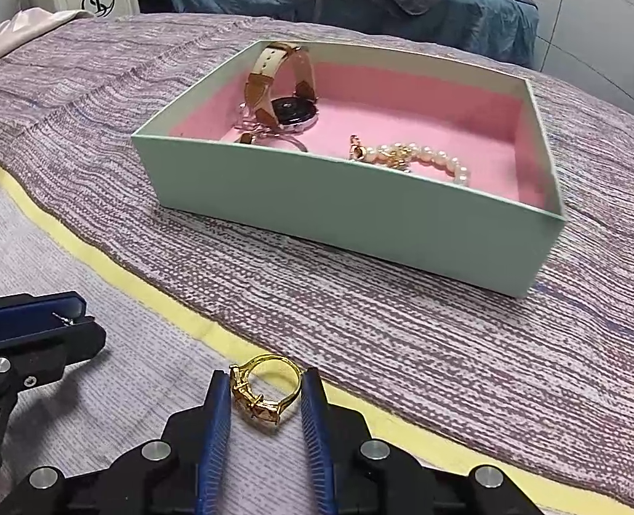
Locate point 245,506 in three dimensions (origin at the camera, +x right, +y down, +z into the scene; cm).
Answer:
(-2.1, 8.0, 10.1)

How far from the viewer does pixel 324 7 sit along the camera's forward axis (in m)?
0.756

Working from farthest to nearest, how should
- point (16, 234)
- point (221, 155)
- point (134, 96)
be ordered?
point (134, 96) > point (16, 234) > point (221, 155)

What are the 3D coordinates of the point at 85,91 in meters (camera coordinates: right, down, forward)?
(-0.223, -0.172, 0.299)

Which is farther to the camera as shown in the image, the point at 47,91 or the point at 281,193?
the point at 47,91

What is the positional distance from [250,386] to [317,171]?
86 mm

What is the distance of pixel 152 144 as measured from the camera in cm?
16.7

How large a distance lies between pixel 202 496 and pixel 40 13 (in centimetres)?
96.6

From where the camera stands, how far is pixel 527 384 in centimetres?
12.9

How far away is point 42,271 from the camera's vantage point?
0.166m

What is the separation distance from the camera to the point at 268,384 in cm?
13.2

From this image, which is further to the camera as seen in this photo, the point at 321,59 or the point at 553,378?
the point at 321,59

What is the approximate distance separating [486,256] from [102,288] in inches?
6.91

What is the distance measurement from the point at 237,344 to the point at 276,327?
17 millimetres

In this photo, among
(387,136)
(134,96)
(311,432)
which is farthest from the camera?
(134,96)

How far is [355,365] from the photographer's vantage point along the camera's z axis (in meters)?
0.139

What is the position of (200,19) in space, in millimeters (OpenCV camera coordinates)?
(-152, -345, 445)

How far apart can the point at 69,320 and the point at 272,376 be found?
9.2 cm

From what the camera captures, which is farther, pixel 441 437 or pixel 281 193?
pixel 281 193

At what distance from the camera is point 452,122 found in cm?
25.1

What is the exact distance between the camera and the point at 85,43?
1.327 ft

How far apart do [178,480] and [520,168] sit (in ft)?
0.756

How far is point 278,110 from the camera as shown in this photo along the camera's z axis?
0.819 feet
